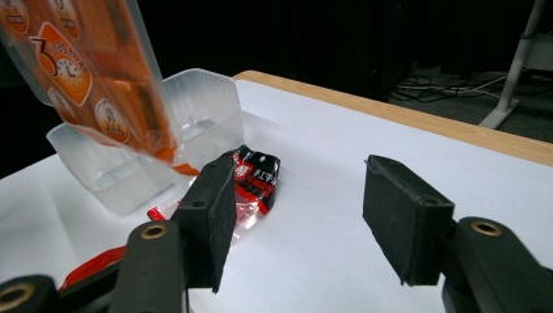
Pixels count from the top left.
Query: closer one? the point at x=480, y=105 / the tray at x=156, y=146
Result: The tray at x=156, y=146.
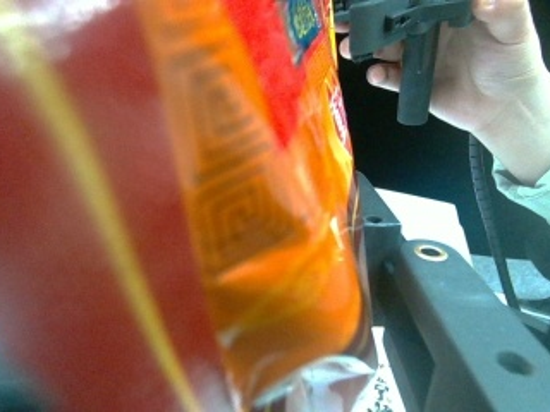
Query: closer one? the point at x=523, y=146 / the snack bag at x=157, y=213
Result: The snack bag at x=157, y=213.
